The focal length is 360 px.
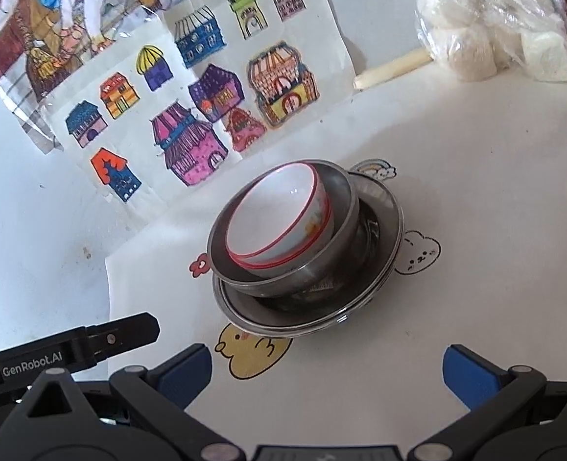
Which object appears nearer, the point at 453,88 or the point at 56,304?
the point at 453,88

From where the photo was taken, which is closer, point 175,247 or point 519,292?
point 519,292

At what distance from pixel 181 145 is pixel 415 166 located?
0.951 ft

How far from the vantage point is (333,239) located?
0.24 metres

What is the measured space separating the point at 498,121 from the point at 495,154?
0.06m

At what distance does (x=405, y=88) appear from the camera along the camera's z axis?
42.7 cm

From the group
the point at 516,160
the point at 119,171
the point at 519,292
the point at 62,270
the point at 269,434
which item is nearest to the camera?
the point at 519,292

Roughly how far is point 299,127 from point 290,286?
0.28 meters

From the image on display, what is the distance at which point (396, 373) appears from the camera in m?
0.21

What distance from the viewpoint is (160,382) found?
88 mm

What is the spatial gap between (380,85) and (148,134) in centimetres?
30.8

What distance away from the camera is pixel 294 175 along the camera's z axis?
275 millimetres

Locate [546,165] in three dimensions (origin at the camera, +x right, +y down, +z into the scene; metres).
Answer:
(0.231, -0.064, 0.257)

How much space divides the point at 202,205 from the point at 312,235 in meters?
0.24

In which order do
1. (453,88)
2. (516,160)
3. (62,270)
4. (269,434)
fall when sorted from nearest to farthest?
(269,434), (516,160), (453,88), (62,270)

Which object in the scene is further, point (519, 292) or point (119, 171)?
point (119, 171)

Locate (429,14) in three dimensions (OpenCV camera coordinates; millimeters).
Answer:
(162, -261, 351)

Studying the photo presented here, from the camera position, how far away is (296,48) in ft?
1.40

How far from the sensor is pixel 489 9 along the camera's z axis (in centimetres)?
31.1

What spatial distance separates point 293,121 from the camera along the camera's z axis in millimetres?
475

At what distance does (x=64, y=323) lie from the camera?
528mm

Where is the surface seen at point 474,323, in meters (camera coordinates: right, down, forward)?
(0.125, 0.060, 0.208)

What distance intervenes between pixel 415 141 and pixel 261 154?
19.7 cm
